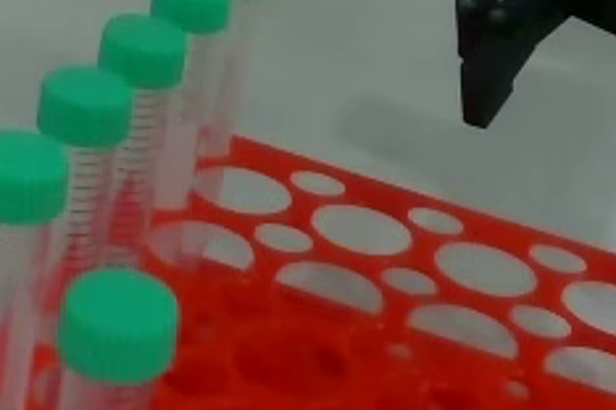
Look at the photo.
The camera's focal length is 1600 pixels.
how wide the green cap located at column 117, row 314 is? (Unit: cm) Tell me briefly.
roughly 2.0 centimetres
